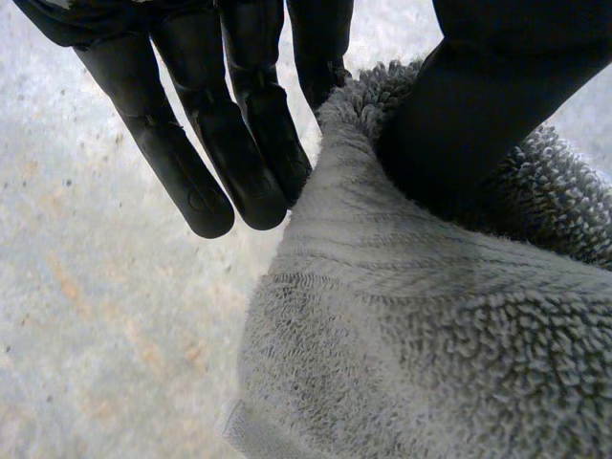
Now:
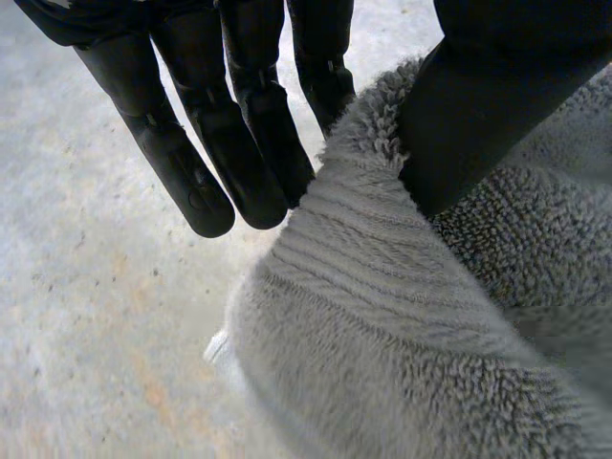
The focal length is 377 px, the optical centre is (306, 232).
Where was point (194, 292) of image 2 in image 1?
[109, 204]
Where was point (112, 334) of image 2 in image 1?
[26, 235]
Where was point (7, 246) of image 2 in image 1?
out of view
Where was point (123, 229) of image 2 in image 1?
[33, 134]
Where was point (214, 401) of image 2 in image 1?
[126, 297]
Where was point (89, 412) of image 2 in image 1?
[7, 301]
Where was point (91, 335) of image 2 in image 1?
[4, 234]
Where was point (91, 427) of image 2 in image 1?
[10, 313]
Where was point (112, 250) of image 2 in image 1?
[21, 153]
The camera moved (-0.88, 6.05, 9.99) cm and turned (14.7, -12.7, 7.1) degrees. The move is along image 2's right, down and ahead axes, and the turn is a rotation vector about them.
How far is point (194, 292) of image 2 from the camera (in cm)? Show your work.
Same point in image 1: (109, 204)
Lens distortion: small
With the camera's turn undone = (109, 204) rotated by (-14.7, 12.7, -7.1) degrees = (207, 318)
Shift in y = 318 - 292 = 26 px
Pixels from centre = 318 - 232 = 86 px
Depth = (focal length · move down - pixels from centre · move ahead) / shift = (377 · 6.05 - 86 · 9.99) / 26 = (2280.85 - 859.14) / 26 = 1421.71 / 26 = 54.7 cm
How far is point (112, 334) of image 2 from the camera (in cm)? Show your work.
Same point in image 1: (26, 235)
Lens distortion: small
With the camera's turn undone = (26, 235) rotated by (-14.7, 12.7, -7.1) degrees = (138, 355)
Shift in x = 138 - 112 = 26 px
Pixels from centre = 138 - 306 = -168 px
Depth = (focal length · move right - pixels from centre · move ahead) / shift = (377 · (-0.88) - (-168) · 9.99) / 26 = (-331.76 - (-1678.32)) / 26 = 1346.56 / 26 = 51.8 cm
